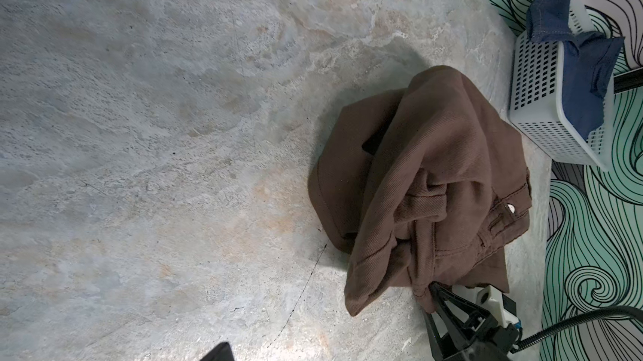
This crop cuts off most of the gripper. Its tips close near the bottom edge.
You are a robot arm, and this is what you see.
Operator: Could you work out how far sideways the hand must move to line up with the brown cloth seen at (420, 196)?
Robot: right 68 mm
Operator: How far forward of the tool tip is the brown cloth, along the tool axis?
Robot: 166 mm
